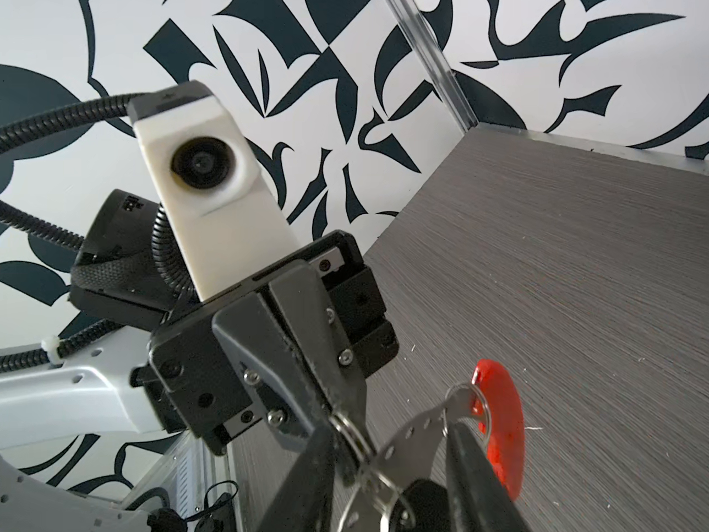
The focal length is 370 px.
the orange-red handle at <508, 423> side relative to gripper (left/right): right
fingertips to the orange-red handle at <508, 423> along approach axis (metres): 0.018
